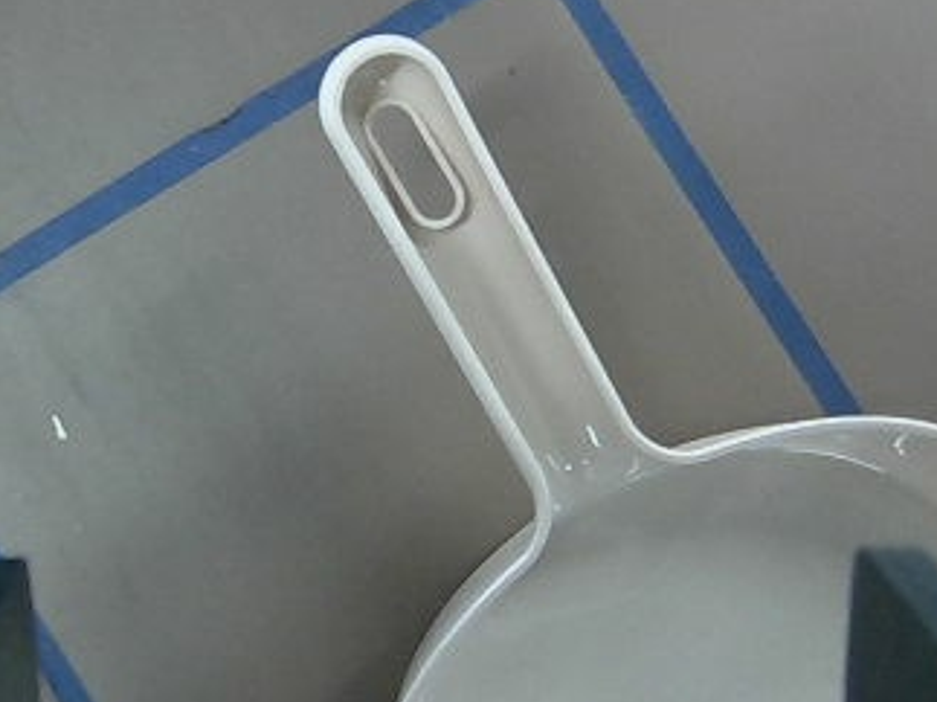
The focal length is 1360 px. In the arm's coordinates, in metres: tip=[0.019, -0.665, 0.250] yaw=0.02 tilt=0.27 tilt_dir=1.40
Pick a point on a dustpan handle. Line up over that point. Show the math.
Dustpan handle: at (407, 137)
Spot straight below the gripper: (359, 412)
Gap right in the image: about 0.016 m
Gap up in the image: about 0.081 m
Image right, in the arm's axes = (cos(yaw), sin(yaw)) = (cos(0.02), sin(0.02)) = (1.000, 0.020)
Image up, in the arm's axes = (-sin(yaw), cos(yaw)) = (-0.020, 1.000)
Move = gap right * image right + gap up * image up = 0.016 * (1.000, 0.020) + 0.081 * (-0.020, 1.000) = (0.014, 0.081) m
Target = tip + move = (0.019, -0.665) + (0.014, 0.081) = (0.033, -0.584) m
Length of the move = sqrt(0.014^2 + 0.081^2) = 0.082 m
Lined up already (within 0.02 m)? 0.082 >= 0.02, so no
